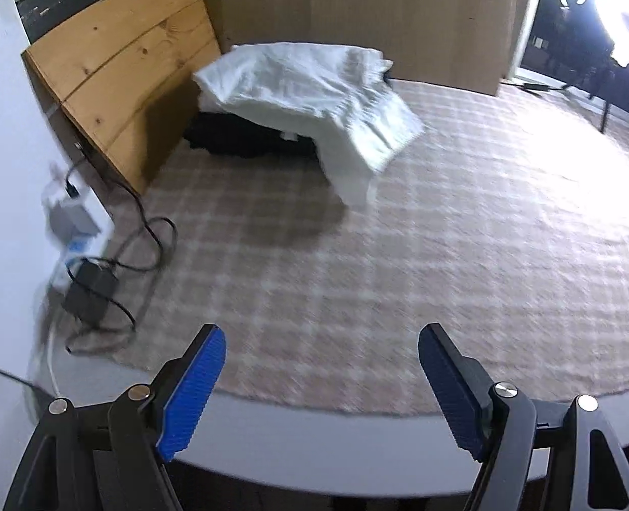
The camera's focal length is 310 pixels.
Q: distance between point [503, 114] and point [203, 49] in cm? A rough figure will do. 56
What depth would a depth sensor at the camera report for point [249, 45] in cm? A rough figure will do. 38
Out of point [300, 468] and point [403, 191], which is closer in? point [300, 468]
